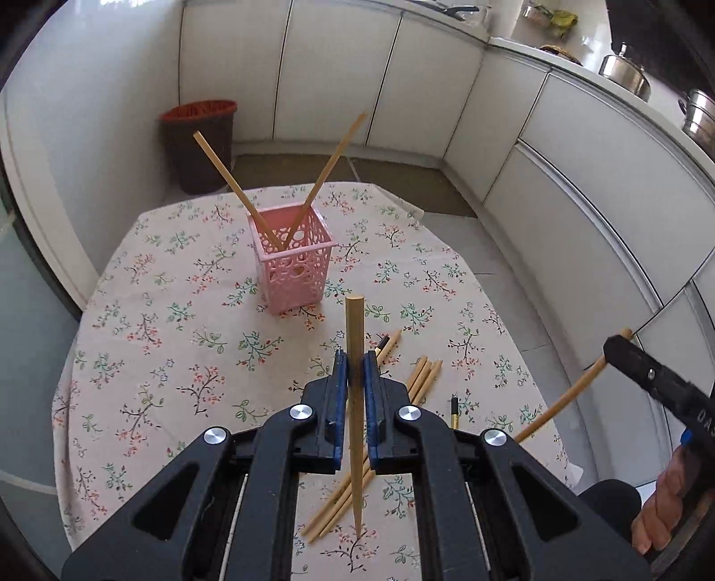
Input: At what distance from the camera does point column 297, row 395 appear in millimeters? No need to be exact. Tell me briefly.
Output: 262 mm or so.
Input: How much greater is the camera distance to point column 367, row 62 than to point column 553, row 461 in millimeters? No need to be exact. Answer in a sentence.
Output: Point column 367, row 62 is farther by 521 mm.
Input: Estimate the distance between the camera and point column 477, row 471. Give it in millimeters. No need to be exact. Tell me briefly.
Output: 60 mm.
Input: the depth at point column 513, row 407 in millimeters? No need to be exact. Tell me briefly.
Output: Estimated at 294 mm.
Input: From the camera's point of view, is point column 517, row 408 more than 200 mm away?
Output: Yes.
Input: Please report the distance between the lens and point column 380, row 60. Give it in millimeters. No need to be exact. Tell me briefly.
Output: About 765 mm.
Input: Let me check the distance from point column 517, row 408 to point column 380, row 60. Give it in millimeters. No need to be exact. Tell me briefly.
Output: ~1138 mm
